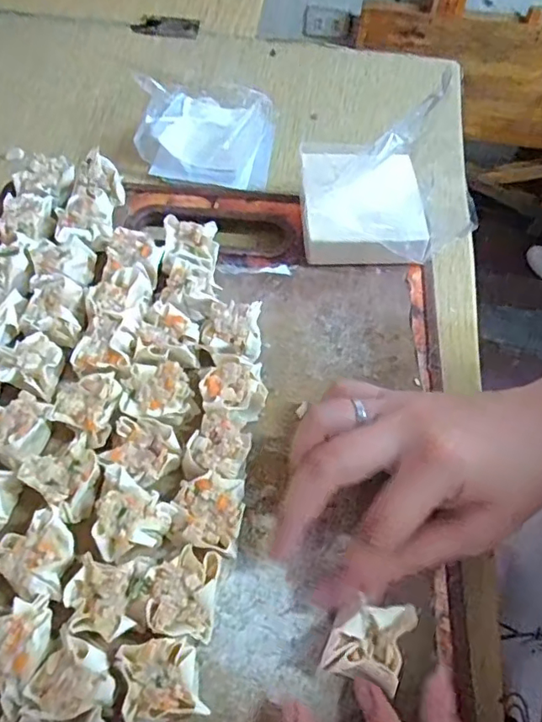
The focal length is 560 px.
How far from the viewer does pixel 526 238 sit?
1.802 meters

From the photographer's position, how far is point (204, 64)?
0.494 m

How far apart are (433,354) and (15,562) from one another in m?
0.248

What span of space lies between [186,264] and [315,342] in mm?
92

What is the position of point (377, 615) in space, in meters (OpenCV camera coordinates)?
(0.046, 0.110, 0.242)

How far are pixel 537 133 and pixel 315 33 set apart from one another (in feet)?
2.216

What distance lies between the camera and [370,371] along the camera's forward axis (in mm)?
333

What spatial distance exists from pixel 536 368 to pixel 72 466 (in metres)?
1.584

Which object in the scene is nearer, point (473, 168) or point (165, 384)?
point (165, 384)

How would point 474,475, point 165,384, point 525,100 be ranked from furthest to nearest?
point 525,100 → point 165,384 → point 474,475

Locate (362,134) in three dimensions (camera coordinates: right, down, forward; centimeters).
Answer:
(7.6, -18.8, 46.3)

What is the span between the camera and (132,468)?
27.5 centimetres

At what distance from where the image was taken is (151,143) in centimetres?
41.4

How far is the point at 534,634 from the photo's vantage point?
293 millimetres

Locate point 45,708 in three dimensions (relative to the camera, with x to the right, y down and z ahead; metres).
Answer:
(-0.090, 0.139, 0.224)

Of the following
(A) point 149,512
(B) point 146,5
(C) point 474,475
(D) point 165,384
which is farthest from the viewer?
(B) point 146,5

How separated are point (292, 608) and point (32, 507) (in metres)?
0.140

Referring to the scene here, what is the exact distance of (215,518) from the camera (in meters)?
0.263

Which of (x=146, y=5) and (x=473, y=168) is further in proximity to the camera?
(x=473, y=168)

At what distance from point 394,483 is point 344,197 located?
0.201m

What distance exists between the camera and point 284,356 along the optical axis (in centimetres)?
33.4

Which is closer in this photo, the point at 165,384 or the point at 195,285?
the point at 165,384

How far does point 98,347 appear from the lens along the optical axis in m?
0.310
